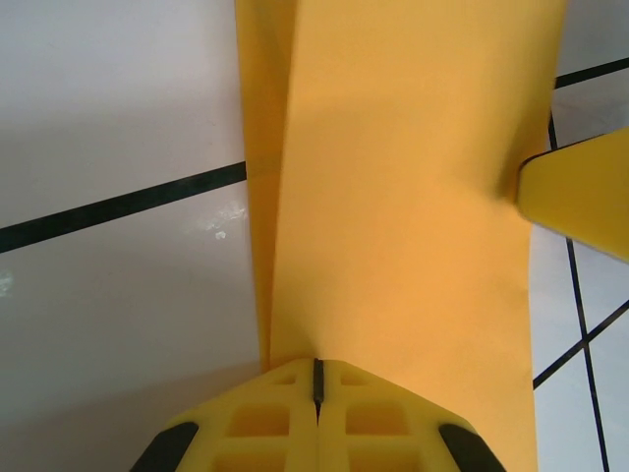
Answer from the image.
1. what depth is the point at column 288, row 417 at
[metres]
0.071
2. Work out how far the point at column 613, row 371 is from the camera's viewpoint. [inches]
6.5
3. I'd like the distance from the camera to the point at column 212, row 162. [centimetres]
8.2
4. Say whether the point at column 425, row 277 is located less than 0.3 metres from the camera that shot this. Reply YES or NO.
YES
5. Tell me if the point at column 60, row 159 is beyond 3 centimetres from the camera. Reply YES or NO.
YES
